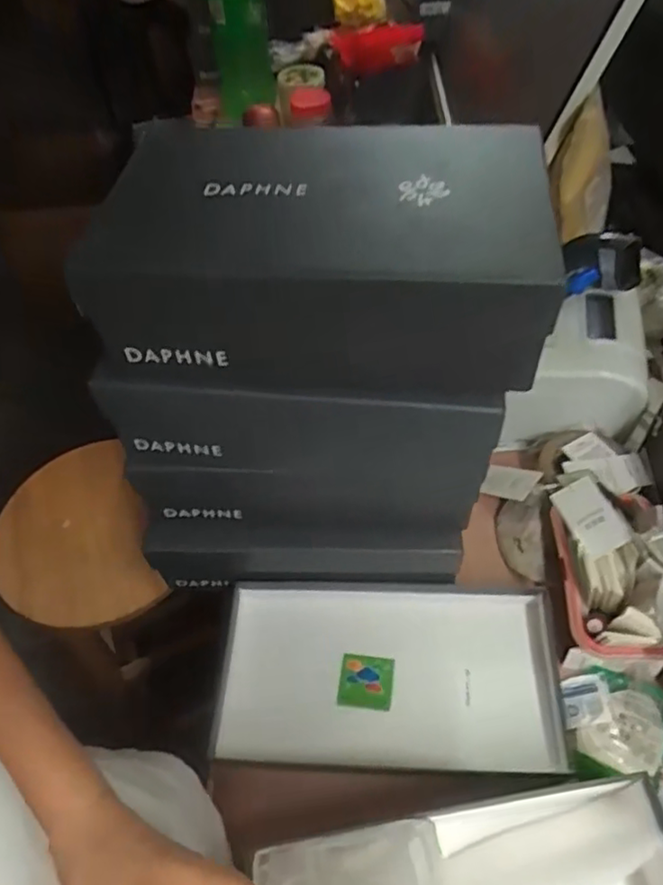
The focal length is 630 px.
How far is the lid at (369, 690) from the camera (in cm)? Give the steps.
Opposite edges: (222, 672), (559, 683)
Physical span ≈ 31.2 cm
Span in pixels = √((559 - 222)² + (683 - 672)²) = 337 px
Distance from the camera = focal length × physical span / span in pixels = 630 × 31.2 / 337 = 58.3 cm
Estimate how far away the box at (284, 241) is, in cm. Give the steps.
Opposite edges: (68, 257), (563, 263)
Physical span ≈ 35.3 cm
Span in pixels = √((563 - 68)² + (263 - 257)²) = 495 px
Distance from the camera = focal length × physical span / span in pixels = 630 × 35.3 / 495 = 44.9 cm
